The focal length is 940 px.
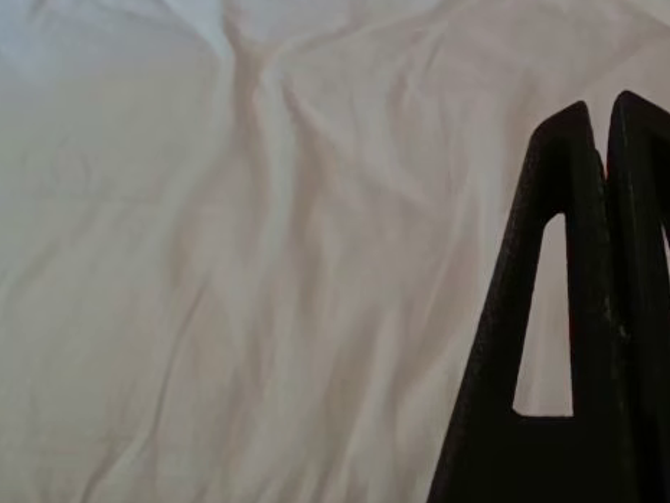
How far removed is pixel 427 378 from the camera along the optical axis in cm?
41.9

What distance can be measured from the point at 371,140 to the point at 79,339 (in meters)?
0.176

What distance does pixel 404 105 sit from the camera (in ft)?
1.736

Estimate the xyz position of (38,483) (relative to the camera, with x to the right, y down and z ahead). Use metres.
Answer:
(-0.124, 0.098, 0.438)

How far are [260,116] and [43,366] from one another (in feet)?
0.578

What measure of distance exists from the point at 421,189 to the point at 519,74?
10.8 centimetres

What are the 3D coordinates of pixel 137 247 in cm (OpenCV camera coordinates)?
(-9.6, -0.3, 49.3)

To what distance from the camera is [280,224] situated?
0.484 metres

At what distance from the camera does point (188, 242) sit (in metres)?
0.488

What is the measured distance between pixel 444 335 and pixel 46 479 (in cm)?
18.1

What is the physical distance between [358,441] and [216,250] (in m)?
0.126

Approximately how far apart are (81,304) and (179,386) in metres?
0.071

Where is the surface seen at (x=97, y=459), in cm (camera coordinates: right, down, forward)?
(-10.0, 8.8, 43.7)

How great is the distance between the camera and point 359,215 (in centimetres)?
47.8

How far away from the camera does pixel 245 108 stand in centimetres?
55.2

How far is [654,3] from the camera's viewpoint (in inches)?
22.22

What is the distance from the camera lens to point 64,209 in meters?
0.521

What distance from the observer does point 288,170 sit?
1.672 ft
